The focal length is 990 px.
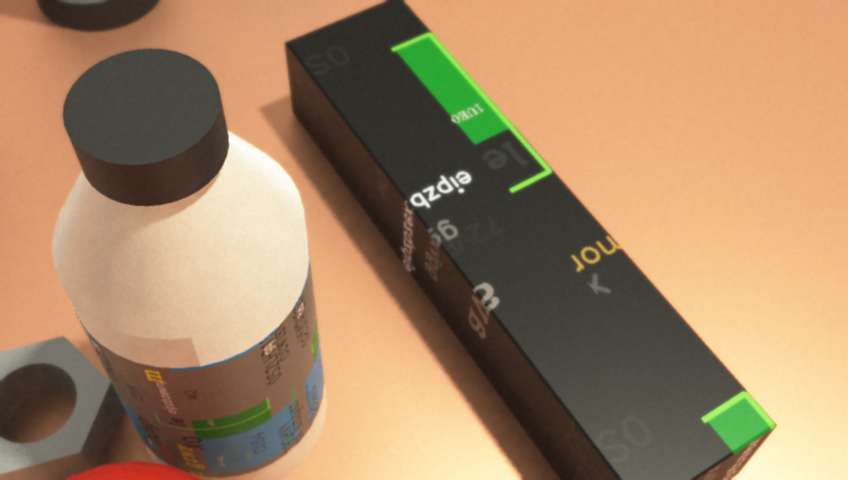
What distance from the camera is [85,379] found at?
0.945 feet

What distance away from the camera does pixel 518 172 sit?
313 millimetres

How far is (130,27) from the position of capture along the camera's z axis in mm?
397

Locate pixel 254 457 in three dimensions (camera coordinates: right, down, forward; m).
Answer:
(-0.047, 0.060, 0.272)

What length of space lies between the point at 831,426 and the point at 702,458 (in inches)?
2.82

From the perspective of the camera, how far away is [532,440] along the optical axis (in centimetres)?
30.2

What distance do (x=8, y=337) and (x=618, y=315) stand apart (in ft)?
0.630

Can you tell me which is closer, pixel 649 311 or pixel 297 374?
pixel 297 374

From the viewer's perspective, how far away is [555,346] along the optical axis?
10.98 inches

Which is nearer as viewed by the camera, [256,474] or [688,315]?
[256,474]

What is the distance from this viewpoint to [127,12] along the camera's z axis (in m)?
0.393

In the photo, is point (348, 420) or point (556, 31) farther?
point (556, 31)

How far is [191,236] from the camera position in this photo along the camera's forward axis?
0.663ft

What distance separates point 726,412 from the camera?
0.269 meters

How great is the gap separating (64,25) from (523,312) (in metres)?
0.230

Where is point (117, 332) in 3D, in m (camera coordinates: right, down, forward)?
(-0.066, 0.020, 0.212)

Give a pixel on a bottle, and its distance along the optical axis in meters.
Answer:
(190,271), 0.205 meters

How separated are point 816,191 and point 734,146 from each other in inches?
1.32
